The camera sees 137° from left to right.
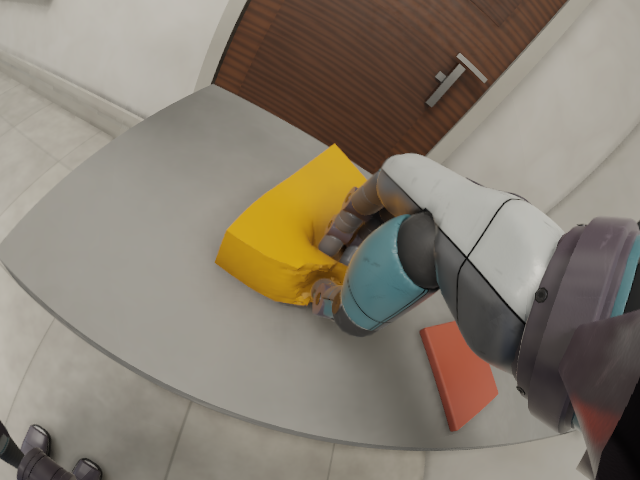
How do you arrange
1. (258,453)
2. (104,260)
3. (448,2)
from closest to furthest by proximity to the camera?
1. (104,260)
2. (448,2)
3. (258,453)

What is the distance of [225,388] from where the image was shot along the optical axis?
0.155 m

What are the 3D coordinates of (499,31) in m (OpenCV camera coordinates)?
(0.635, -0.737, 0.587)

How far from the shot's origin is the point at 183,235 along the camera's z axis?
20.6 centimetres

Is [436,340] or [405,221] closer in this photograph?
[405,221]

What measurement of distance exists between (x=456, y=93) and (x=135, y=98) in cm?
153.6

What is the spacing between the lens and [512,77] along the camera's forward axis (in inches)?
26.69

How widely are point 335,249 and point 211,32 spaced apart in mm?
1156

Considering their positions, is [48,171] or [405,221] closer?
[405,221]

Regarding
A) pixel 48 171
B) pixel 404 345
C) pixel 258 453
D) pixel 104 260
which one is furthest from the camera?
pixel 48 171

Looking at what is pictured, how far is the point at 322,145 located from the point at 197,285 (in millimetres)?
318

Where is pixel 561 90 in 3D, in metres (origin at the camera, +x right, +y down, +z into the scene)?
(1.029, -0.637, 0.677)

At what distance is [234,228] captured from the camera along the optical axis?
0.183 metres

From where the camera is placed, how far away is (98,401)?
55.3 centimetres

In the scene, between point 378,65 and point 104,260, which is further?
point 378,65

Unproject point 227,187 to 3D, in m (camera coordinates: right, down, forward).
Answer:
(-0.096, -0.054, 0.263)

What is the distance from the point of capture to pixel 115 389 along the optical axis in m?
0.614

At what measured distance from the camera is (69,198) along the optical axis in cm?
15.7

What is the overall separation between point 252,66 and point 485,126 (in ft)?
3.218

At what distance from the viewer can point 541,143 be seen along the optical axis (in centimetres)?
87.1

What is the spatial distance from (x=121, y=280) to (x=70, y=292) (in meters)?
0.043

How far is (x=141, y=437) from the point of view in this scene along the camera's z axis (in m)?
0.568

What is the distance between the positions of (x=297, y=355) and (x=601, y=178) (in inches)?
63.23
